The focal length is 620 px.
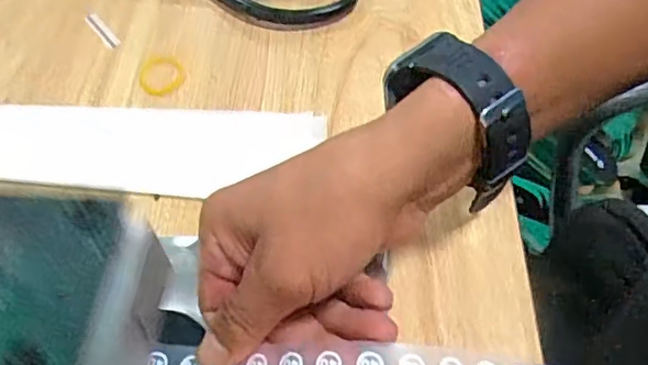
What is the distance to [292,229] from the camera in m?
0.224

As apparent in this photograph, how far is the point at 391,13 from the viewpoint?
16.08 inches

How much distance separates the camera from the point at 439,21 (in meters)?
0.403

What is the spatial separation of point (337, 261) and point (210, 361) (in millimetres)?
72

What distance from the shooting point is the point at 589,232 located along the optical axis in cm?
51.3

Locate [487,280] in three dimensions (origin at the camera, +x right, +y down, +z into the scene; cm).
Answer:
(7.5, 4.5, 28.5)

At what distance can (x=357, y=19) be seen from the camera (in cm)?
40.4

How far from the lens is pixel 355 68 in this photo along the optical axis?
14.90 inches

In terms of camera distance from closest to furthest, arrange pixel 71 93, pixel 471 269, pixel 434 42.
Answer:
pixel 434 42 < pixel 471 269 < pixel 71 93

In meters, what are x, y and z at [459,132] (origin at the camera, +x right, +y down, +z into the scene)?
(0.051, -0.019, 0.231)

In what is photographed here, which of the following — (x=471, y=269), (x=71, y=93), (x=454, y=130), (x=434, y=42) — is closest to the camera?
(x=454, y=130)

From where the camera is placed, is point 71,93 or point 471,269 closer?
point 471,269

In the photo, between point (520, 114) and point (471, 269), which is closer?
point (520, 114)

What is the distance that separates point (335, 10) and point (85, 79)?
16.5 centimetres

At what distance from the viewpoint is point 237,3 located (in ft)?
1.365

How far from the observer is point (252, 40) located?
0.403 m

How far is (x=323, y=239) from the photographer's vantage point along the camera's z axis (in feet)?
0.732

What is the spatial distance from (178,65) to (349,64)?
108mm

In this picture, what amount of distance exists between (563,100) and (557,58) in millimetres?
20

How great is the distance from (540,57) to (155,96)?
0.229 meters

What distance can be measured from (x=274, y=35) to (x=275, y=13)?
0.016m

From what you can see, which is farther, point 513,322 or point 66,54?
point 66,54

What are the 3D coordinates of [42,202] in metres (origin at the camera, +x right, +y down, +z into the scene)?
(-0.104, 0.007, 0.227)
